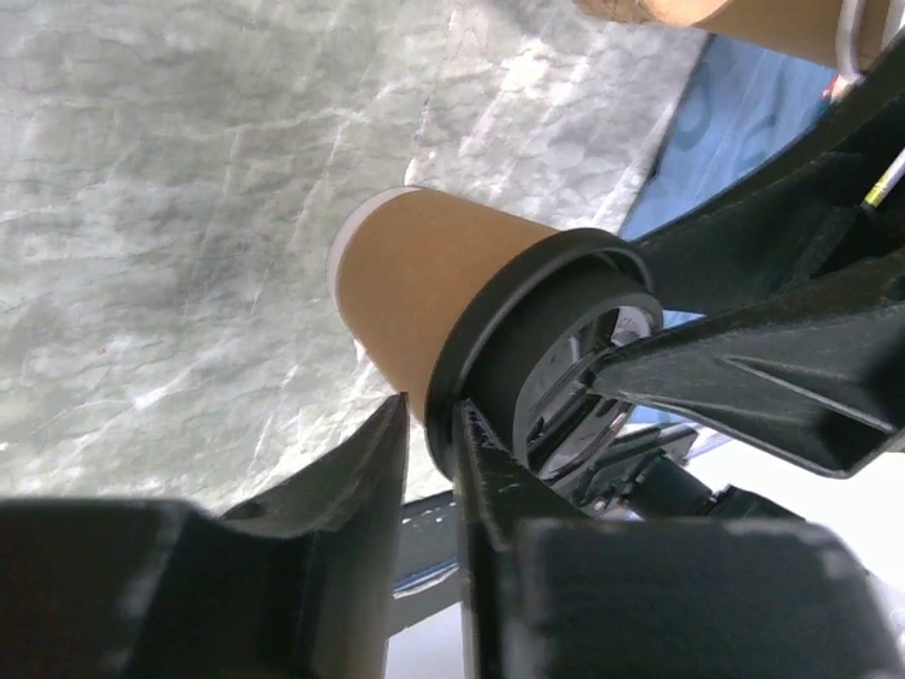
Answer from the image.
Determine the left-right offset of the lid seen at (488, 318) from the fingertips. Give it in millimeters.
Roughly 15 millimeters to the right.
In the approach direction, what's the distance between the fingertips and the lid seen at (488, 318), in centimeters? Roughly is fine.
That'd be 1 centimeter.
